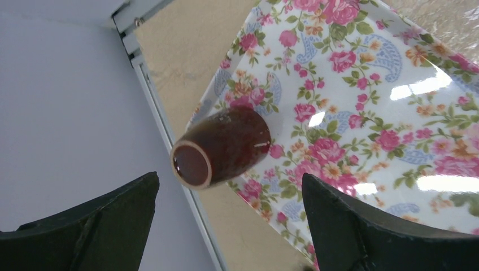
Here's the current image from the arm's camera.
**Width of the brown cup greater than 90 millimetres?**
No.

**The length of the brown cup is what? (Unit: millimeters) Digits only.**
98

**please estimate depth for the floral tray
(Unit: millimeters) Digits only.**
198

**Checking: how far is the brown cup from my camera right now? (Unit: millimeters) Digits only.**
190

